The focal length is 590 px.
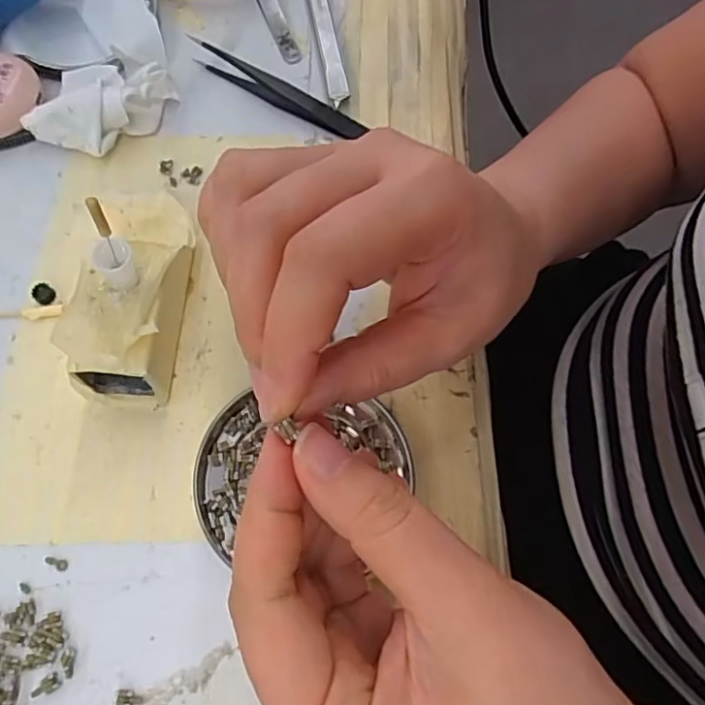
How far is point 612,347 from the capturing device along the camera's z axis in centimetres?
34.0

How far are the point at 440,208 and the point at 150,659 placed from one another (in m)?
0.177

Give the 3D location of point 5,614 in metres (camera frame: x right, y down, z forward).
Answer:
(-0.124, 0.093, 0.201)

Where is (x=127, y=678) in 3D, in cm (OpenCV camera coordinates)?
(-7.8, 11.2, 19.7)

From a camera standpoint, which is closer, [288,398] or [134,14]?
[288,398]

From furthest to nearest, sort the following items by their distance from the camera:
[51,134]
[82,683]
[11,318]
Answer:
[51,134] > [11,318] > [82,683]

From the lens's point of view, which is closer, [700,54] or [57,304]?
[57,304]

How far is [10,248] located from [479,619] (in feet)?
0.820

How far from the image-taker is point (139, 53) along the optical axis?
0.982ft

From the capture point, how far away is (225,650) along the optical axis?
202 mm

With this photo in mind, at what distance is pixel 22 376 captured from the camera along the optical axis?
0.776ft

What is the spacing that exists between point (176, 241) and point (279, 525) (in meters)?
0.129

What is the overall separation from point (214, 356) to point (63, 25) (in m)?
0.215

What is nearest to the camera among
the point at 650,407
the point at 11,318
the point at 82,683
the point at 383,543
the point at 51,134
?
the point at 383,543

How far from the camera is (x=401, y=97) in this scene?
301 mm

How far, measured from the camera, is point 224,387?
9.46 inches

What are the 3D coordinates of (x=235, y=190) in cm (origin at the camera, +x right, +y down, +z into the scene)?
(-3.2, -4.3, 15.5)

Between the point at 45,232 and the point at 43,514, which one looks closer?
the point at 43,514

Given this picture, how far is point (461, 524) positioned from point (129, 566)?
12.3cm

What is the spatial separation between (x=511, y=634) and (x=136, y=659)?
13.5cm

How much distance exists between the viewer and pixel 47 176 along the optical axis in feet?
0.911

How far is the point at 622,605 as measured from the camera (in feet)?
1.043

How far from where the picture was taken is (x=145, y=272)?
0.222 m
